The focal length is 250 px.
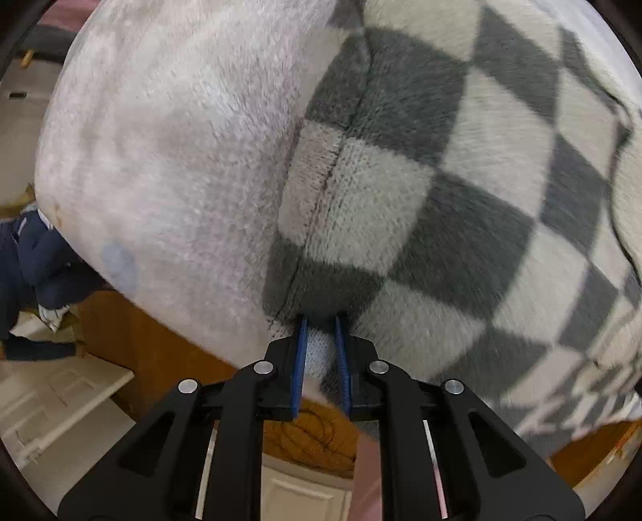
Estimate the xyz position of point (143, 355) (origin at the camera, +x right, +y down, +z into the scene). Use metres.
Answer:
(-0.863, 0.482, 0.893)

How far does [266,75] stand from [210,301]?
158 mm

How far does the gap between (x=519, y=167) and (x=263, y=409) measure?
0.519ft

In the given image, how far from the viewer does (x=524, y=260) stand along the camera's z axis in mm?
102

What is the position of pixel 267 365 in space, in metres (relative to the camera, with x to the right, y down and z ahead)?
(-0.019, 0.038, 0.077)

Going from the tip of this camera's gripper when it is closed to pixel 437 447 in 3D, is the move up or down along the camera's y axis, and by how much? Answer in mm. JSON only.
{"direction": "down", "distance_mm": 26}

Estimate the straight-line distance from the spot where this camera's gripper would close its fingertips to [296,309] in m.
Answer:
0.015

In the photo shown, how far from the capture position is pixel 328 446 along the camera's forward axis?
82.0cm

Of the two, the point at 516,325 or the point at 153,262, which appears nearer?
the point at 516,325

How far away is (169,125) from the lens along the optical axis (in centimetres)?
14.3

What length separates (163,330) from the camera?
0.814 meters

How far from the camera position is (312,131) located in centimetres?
11.4

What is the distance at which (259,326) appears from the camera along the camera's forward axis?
0.495ft

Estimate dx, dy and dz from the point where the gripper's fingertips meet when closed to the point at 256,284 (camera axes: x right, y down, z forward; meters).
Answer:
(-0.039, -0.017, 0.015)

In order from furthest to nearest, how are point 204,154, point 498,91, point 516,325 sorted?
point 204,154 → point 516,325 → point 498,91

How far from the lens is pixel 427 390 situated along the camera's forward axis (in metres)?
0.069

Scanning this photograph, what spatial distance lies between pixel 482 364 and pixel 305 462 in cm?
122.1

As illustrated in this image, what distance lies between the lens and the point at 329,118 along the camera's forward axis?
11.0 cm

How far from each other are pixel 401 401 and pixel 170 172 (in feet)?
0.627

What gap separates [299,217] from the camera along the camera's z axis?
12.4 centimetres

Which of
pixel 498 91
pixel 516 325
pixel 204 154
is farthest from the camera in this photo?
pixel 204 154

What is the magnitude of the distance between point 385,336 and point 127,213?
8.64 inches

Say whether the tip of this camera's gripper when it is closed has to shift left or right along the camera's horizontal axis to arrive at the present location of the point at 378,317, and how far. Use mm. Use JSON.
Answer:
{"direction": "right", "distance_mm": 30}

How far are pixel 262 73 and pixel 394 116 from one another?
3.65 inches

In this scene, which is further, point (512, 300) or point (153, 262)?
point (153, 262)

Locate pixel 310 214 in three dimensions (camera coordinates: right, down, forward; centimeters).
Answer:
(-0.5, -2.1, 12.1)

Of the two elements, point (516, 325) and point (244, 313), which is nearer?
point (516, 325)
